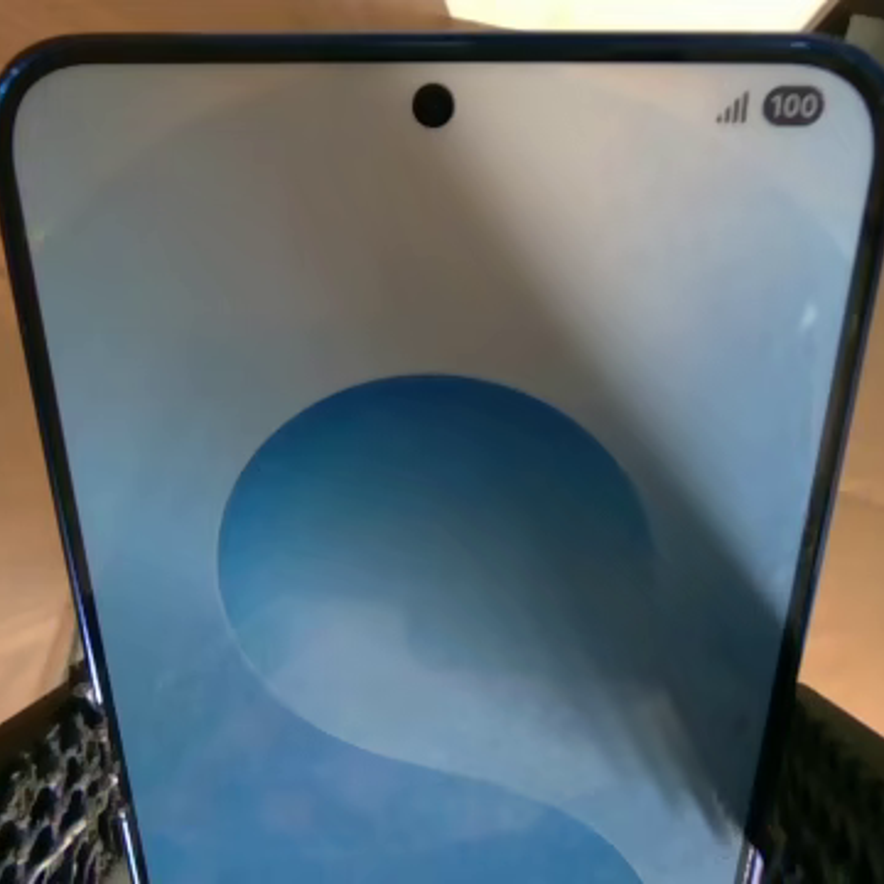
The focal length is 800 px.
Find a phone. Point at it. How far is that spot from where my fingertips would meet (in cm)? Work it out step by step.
Where the fingertips would meet: at (435, 725), depth ≈ 9.5 cm
Phone: at (445, 278), depth ≈ 7.2 cm
Forward = object depth - fingertip depth = 7.2 - 9.5 = -2.3 cm
Right of the fingertips ≈ 0.1 cm
Down from the fingertips ≈ -4.8 cm
Distance = √(forward² + right² + down²) = √((-2.3)² + 0.1² + (-4.8)²) = 5.3 cm
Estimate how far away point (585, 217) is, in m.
0.069
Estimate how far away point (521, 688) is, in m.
0.087
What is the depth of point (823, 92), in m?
0.064
